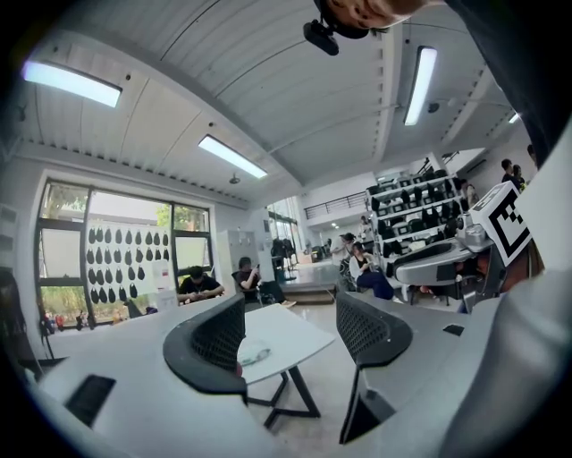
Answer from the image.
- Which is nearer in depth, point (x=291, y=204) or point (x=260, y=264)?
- Of point (x=291, y=204) and point (x=260, y=264), the one in front from the camera's view is point (x=260, y=264).
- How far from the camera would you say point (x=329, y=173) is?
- Point (x=329, y=173) has a depth from the camera of 3.14 meters.
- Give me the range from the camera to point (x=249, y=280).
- Point (x=249, y=280) lies at roughly 2.26 meters from the camera.
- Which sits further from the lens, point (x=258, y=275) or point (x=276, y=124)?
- Between point (x=258, y=275) and point (x=276, y=124), the one that lies farther from the camera is point (x=258, y=275).
